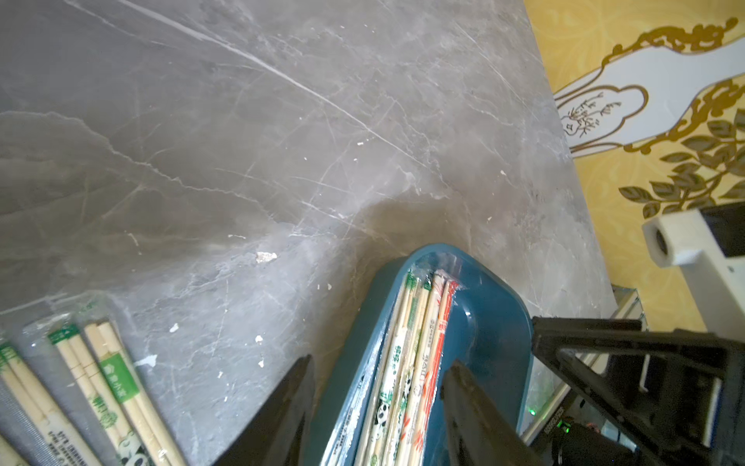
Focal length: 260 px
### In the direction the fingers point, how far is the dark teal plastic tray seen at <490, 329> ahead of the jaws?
13.2 centimetres from the fingertips.

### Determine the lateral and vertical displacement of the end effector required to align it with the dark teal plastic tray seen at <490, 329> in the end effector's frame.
Shift 12.0 centimetres to the right and 12.0 centimetres down.

